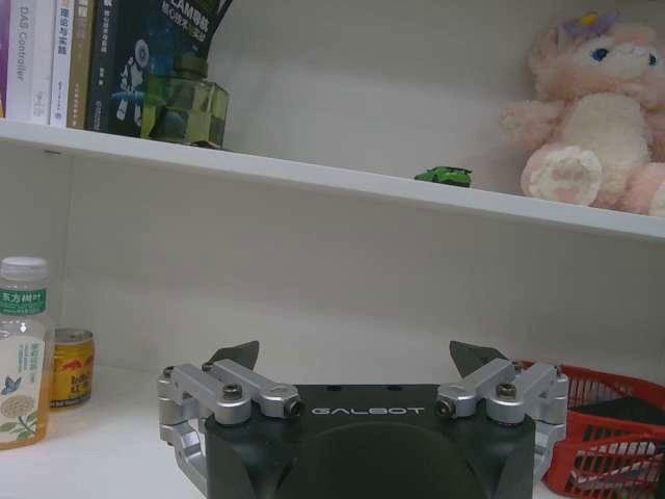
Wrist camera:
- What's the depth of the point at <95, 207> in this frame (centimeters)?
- approx. 55.5 centimeters
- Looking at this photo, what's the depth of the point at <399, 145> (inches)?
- approx. 21.2 inches
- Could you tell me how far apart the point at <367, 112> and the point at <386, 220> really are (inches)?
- approx. 6.2 inches
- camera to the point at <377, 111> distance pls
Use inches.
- approx. 21.1 inches
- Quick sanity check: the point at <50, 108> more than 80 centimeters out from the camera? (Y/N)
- N
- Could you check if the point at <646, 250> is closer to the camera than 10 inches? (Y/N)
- N
